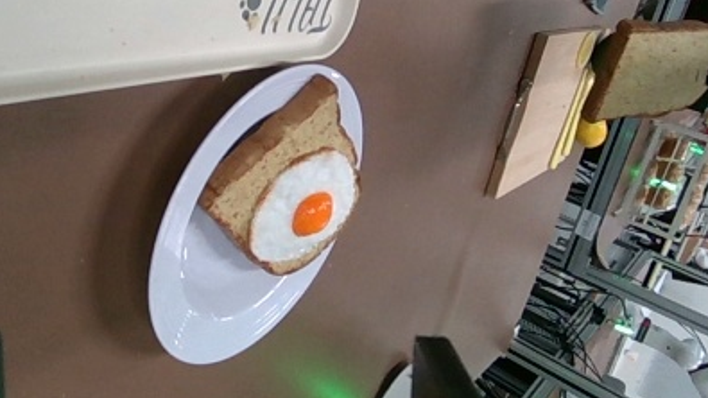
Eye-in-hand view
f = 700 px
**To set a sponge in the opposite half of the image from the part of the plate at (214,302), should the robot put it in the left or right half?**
right

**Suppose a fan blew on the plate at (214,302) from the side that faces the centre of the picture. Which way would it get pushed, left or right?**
left

